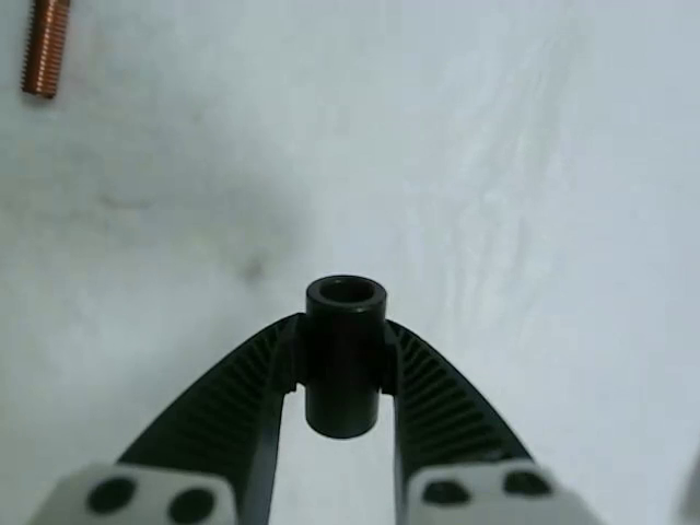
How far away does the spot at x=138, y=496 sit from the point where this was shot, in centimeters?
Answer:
7.1 centimeters
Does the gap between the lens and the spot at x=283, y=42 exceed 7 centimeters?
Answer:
yes
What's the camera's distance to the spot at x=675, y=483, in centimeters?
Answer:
18.9 centimeters
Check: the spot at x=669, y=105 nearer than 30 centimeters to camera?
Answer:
yes
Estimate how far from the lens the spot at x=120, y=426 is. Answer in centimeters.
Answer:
16.8 centimeters
